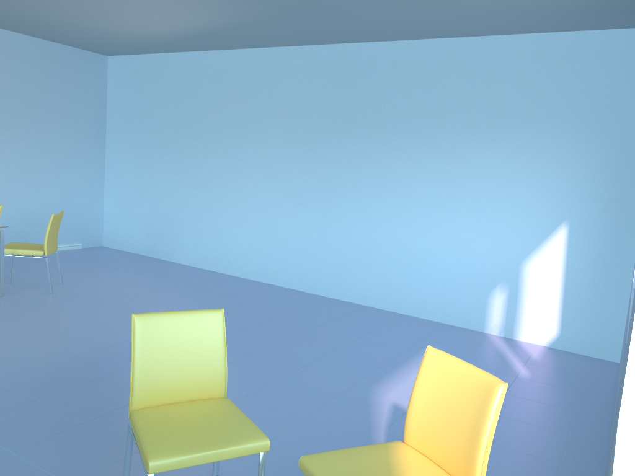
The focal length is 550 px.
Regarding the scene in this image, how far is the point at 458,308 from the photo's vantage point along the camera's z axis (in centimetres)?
475

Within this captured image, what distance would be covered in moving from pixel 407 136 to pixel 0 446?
3.91 m

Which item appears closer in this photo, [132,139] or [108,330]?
[108,330]

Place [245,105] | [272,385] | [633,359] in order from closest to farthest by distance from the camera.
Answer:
1. [633,359]
2. [272,385]
3. [245,105]

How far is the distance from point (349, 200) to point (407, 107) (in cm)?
101

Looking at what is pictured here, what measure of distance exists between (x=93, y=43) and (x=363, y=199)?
3.75m

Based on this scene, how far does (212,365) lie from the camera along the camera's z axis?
2078mm

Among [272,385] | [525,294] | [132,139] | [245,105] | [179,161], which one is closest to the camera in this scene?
[272,385]

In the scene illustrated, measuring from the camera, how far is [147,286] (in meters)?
5.35

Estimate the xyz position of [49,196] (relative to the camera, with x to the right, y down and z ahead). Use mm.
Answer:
(-3255, -509, 6690)

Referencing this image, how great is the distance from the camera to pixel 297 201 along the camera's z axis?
5613 millimetres

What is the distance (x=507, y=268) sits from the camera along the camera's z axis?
4.52m

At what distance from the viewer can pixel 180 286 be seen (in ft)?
17.9

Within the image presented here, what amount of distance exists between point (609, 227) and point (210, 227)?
406 cm

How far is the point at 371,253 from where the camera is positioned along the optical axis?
17.0 ft

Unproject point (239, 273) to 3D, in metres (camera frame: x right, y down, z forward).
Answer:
(-0.87, 0.40, 6.12)

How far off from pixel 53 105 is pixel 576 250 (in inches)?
232

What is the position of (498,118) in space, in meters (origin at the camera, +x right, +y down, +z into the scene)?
(1.53, -1.01, 4.63)

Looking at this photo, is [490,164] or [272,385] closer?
[272,385]

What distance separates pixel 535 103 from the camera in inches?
177

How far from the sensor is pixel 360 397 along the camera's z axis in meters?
3.11

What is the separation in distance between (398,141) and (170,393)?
3.62 meters

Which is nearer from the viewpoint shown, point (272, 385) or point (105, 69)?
point (272, 385)
